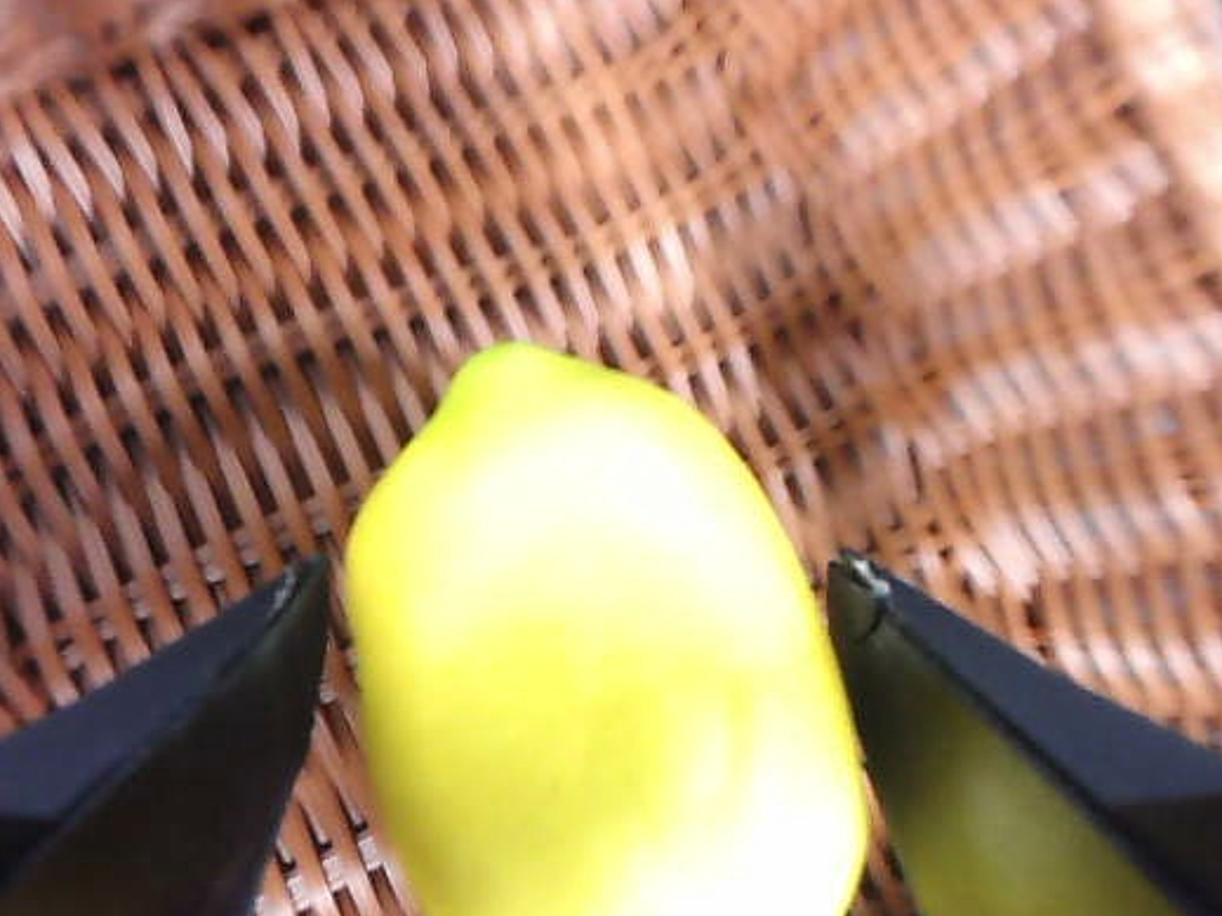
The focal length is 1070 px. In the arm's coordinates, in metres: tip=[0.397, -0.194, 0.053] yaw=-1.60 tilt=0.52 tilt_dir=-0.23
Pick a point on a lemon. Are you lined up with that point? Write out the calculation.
Lemon: pixel (601, 667)
Spot straight below the gripper: (582, 589)
Offset right in the image ~ -0.002 m
Offset up in the image ~ -0.006 m
Image right, in the arm's axes = (cos(yaw), sin(yaw)) = (cos(-1.60), sin(-1.60)) = (-0.029, -1.000)
Image up, in the arm's axes = (-sin(yaw), cos(yaw)) = (1.000, -0.029)
Move = offset right * image right + offset up * image up = -0.002 * (-0.029, -1.000) + (-0.006) * (1.000, -0.029) = (-0.006, 0.002) m
Goal = tip + move = (0.397, -0.194) + (-0.006, 0.002) = (0.391, -0.192) m
Distance to move = sqrt((-0.006)**2 + 0.002**2) = 0.006 m
Lined up (within 0.02 m)? 0.006 < 0.02, so yes
